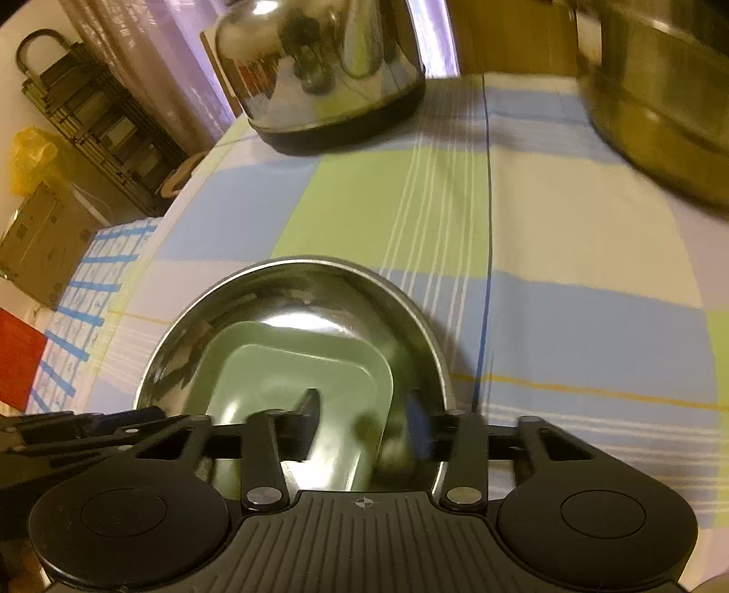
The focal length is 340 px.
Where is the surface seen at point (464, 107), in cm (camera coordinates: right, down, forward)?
(11.6, -24.0, 32.7)

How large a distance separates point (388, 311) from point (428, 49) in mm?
409

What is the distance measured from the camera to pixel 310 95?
0.942ft

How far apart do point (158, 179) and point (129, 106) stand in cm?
54.4

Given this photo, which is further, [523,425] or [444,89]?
[444,89]

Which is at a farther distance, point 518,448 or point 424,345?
point 424,345

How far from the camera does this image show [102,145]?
131.8 centimetres

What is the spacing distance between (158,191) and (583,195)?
210.5 cm

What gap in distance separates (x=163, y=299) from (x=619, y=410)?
381mm

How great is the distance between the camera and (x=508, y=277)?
0.209 metres

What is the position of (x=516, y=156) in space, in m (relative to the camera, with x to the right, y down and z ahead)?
(0.139, -0.146, 0.264)

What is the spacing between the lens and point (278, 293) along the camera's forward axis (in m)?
0.225

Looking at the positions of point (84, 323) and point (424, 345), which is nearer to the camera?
point (424, 345)

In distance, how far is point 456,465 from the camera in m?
0.068

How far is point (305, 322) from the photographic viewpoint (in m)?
0.217

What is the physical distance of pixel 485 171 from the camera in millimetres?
265

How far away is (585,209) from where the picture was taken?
216 millimetres
